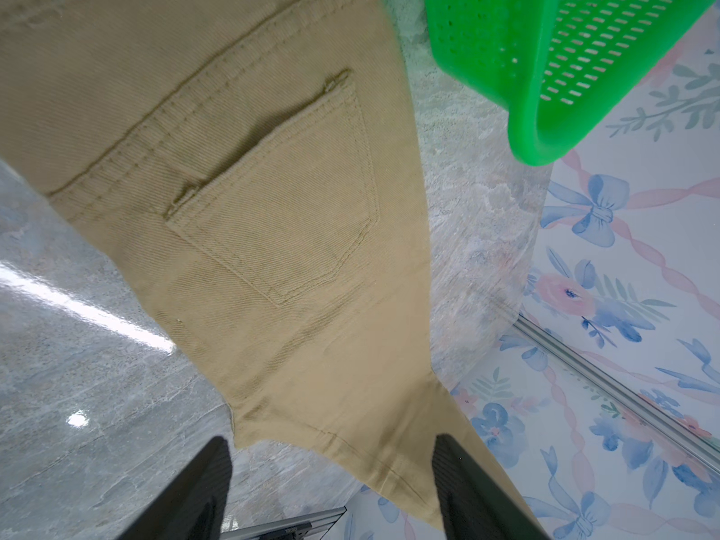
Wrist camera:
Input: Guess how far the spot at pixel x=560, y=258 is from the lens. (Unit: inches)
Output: About 24.6 inches.
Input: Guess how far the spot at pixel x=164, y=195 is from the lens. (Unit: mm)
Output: The camera is 134 millimeters from the spot at pixel x=164, y=195.
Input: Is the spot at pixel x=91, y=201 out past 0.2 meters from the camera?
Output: No
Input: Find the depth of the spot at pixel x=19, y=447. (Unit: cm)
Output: Somewhere near 16.5 centimeters.
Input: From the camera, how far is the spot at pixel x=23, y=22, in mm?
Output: Estimated at 83 millimeters.
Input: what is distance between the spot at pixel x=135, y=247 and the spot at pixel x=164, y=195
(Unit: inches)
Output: Around 1.1 inches.
